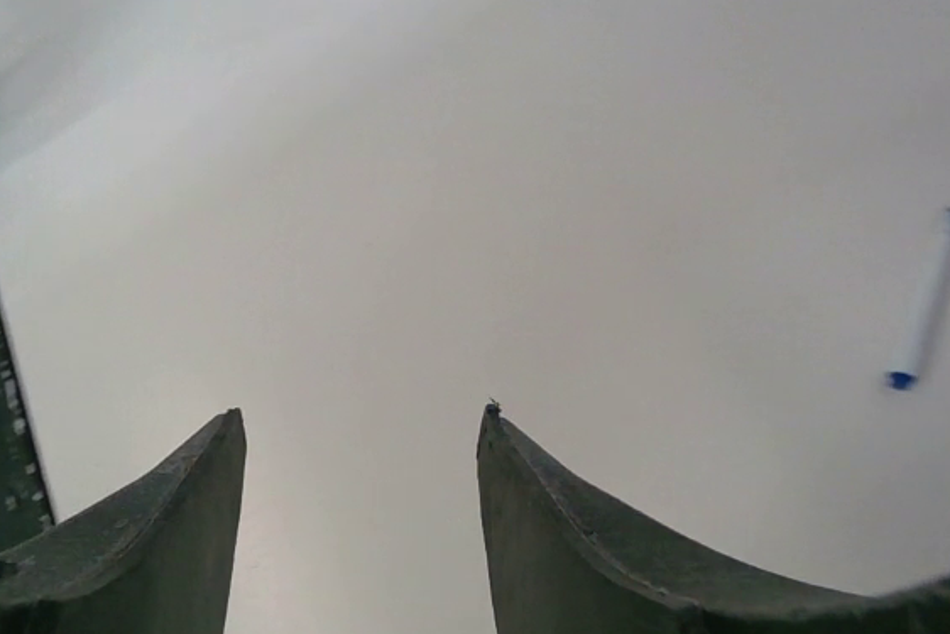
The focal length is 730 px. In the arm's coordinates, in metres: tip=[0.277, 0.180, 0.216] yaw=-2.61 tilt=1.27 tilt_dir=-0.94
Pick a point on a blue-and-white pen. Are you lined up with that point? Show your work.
Blue-and-white pen: pixel (913, 350)
Where the gripper would land if lowered straight down: (502, 534)
Error right in the picture ≈ 0.177 m
Error up in the picture ≈ 0.066 m
Picture right, in the arm's axes = (cos(yaw), sin(yaw)) = (cos(-2.61), sin(-2.61)) = (-0.862, -0.507)
Picture up, in the arm's axes = (-sin(yaw), cos(yaw)) = (0.507, -0.862)
Move = error right × picture right + error up × picture up = 0.177 × (-0.862, -0.507) + 0.066 × (0.507, -0.862) = (-0.119, -0.147) m
Goal = tip + move = (0.277, 0.180) + (-0.119, -0.147) = (0.158, 0.033) m
Length of the move = √((-0.119)² + (-0.147)²) = 0.189 m
Lined up (within 0.02 m)? 0.189 ≥ 0.02, so no
